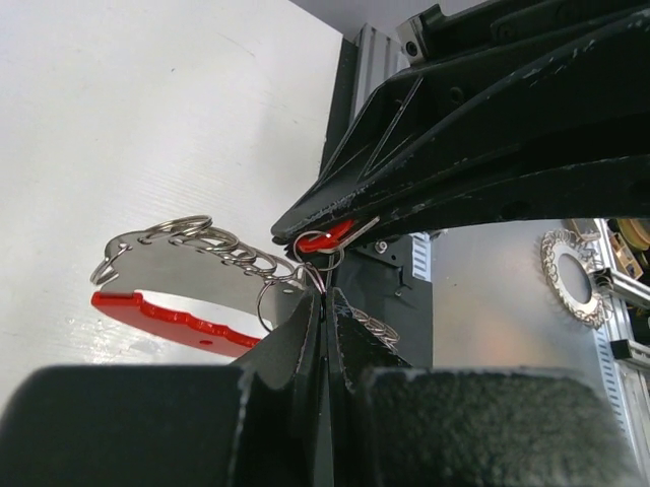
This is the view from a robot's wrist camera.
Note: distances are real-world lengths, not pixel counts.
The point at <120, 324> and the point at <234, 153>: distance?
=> approx. 198 mm
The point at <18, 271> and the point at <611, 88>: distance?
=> approx. 343 mm
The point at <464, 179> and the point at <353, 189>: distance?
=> approx. 36 mm
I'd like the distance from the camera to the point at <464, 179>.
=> approx. 129 mm
